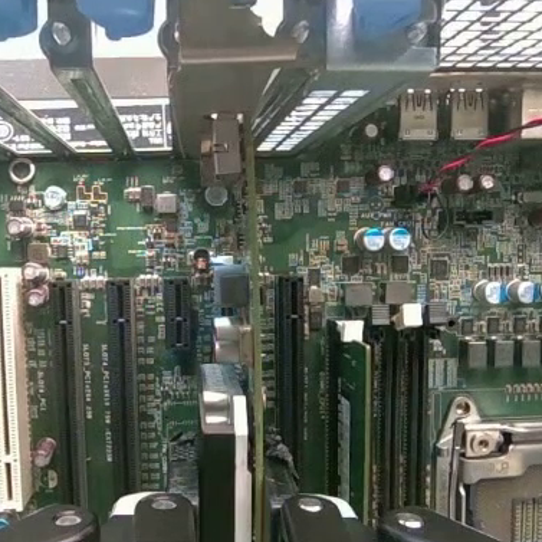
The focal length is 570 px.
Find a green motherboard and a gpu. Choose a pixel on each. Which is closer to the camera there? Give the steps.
Green motherboard: at (127, 220), depth ≈ 20.7 cm
Gpu: at (226, 472), depth ≈ 12.8 cm
Depths: 12.8 < 20.7
Closer: gpu
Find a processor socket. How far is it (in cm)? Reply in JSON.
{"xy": [531, 472], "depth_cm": 21.7}
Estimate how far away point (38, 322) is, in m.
0.207
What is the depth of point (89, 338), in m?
0.209
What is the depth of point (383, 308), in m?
0.198
